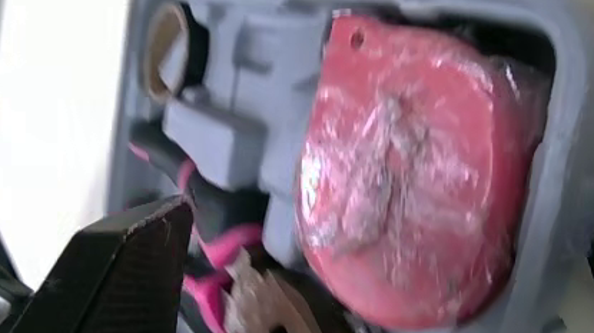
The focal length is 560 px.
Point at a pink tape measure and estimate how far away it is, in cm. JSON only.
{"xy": [410, 182], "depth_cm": 9.5}
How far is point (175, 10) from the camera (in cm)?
19.2
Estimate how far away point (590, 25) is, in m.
0.075
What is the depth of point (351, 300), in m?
0.106
